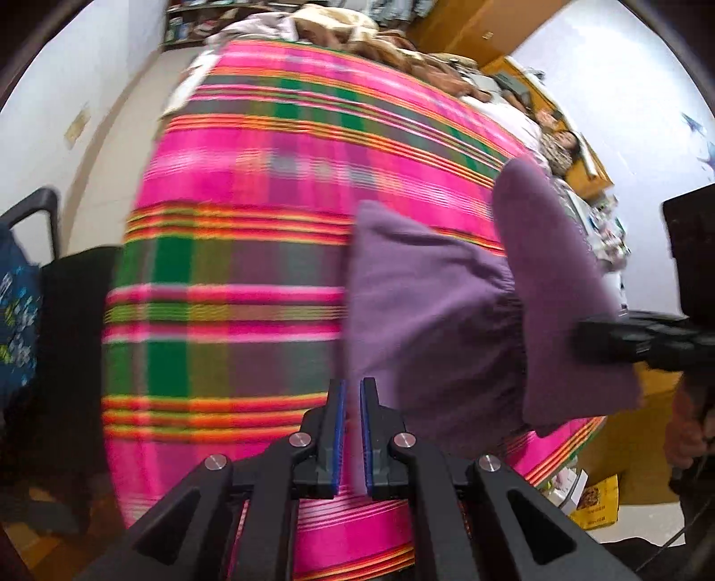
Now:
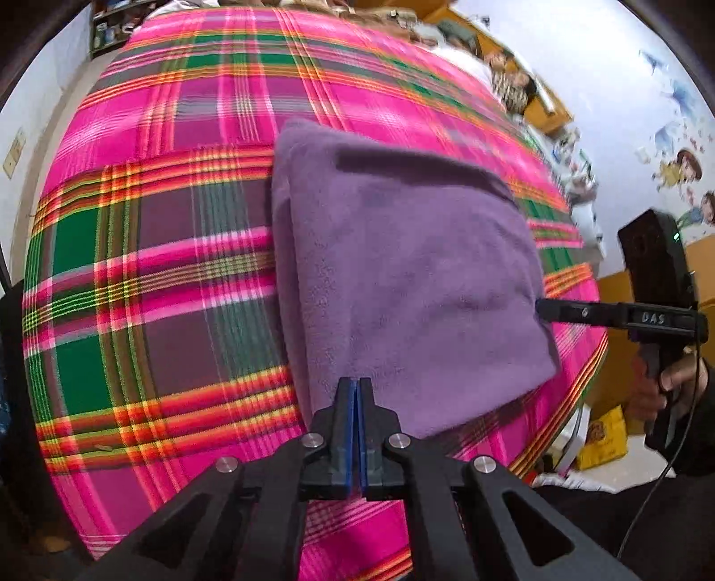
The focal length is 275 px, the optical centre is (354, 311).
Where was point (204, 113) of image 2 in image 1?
[289, 171]
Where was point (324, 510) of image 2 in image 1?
hidden
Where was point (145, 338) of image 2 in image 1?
[227, 353]
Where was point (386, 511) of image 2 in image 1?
hidden
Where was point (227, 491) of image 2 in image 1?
on the gripper
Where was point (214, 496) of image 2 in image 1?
on the gripper
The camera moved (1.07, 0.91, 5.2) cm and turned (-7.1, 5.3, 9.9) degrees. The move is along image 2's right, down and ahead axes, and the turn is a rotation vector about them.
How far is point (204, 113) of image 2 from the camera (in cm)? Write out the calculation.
Same point in image 1: (289, 171)
Lens distortion: too large to triangulate
Estimated depth ≈ 13.7 cm
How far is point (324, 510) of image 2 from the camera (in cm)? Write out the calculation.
Same point in image 1: hidden, so can't triangulate
Estimated depth ≈ 11.8 cm
